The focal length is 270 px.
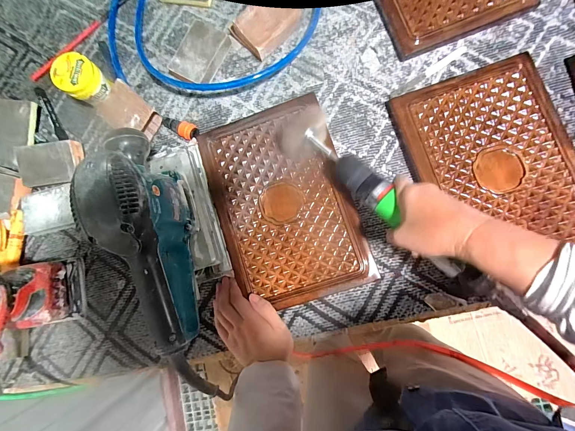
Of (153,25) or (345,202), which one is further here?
(153,25)

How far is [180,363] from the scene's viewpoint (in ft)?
1.028

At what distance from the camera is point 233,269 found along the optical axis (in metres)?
0.434

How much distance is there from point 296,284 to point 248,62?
0.387 meters

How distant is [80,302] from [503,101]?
2.461 ft

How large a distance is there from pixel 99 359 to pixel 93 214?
0.326 meters

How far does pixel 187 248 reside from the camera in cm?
39.2

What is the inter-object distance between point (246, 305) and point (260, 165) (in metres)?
0.217

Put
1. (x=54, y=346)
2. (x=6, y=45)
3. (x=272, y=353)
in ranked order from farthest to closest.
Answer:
(x=6, y=45) > (x=54, y=346) > (x=272, y=353)

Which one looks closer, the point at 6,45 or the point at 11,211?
the point at 11,211

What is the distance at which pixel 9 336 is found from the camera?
0.475 m

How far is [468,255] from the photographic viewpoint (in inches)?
10.21

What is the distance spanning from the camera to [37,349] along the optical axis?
0.485 metres

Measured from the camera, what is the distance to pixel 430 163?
0.405 metres

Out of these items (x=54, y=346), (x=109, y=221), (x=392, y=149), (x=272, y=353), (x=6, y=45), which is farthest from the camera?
(x=6, y=45)

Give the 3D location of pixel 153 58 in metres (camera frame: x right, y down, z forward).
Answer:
(-0.244, -0.287, 0.499)

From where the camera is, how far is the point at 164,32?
1.664 feet

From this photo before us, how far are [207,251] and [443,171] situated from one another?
363 mm

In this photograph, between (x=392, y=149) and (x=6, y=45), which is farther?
(x=6, y=45)

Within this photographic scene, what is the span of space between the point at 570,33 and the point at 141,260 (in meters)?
0.696

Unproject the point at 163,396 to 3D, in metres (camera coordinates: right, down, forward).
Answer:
(-0.544, 0.798, 1.205)

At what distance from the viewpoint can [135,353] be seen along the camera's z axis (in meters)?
0.448

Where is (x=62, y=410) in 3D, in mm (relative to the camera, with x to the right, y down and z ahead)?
(-644, 559, 785)
